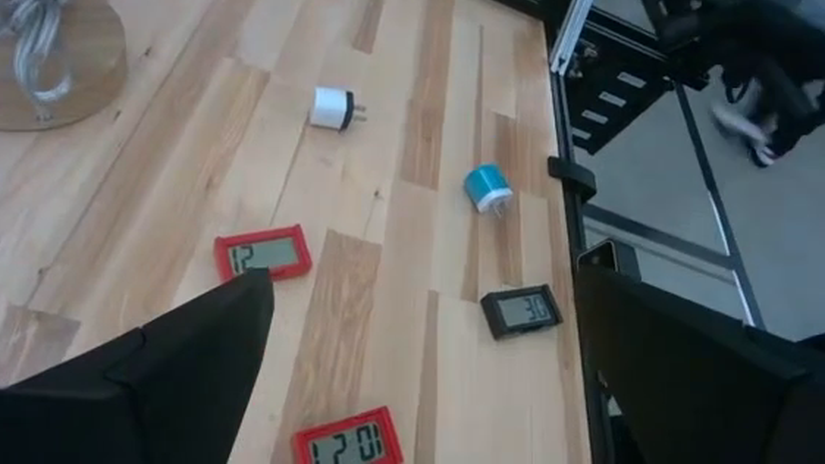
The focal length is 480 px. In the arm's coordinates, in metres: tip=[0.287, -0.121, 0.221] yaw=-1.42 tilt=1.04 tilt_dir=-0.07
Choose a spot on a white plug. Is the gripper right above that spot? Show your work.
White plug: at (333, 112)
Going straight down, the gripper lands at: (270, 459)
Gap right in the picture ≈ 0.010 m
Gap up in the picture ≈ 0.273 m
Picture right, in the arm's axes = (cos(yaw), sin(yaw)) = (cos(-1.42), sin(-1.42)) = (0.150, -0.989)
Picture up, in the arm's axes = (-sin(yaw), cos(yaw)) = (0.989, 0.150)
Move = gap right × picture right + gap up × picture up = 0.010 × (0.150, -0.989) + 0.273 × (0.989, 0.150) = (0.271, 0.031) m
New position = tip + move = (0.287, -0.121) + (0.271, 0.031) = (0.558, -0.090) m
Distance to move = √(0.271² + 0.031²) = 0.273 m
Lined up (within 0.02 m)? 0.273 ≥ 0.02, so no
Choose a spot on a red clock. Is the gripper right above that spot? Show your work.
Red clock: at (272, 250)
Going straight down, the gripper lands at: (270, 459)
Gap right in the picture ≈ -0.021 m
Gap up in the picture ≈ 0.133 m
Picture right, in the arm's axes = (cos(yaw), sin(yaw)) = (cos(-1.42), sin(-1.42)) = (0.150, -0.989)
Picture up, in the arm's axes = (-sin(yaw), cos(yaw)) = (0.989, 0.150)
Move = gap right × picture right + gap up × picture up = -0.021 × (0.150, -0.989) + 0.133 × (0.989, 0.150) = (0.128, 0.041) m
New position = tip + move = (0.287, -0.121) + (0.128, 0.041) = (0.415, -0.080) m
Distance to move = √(0.128² + 0.041²) = 0.134 m
Lined up (within 0.02 m)? 0.134 ≥ 0.02, so no
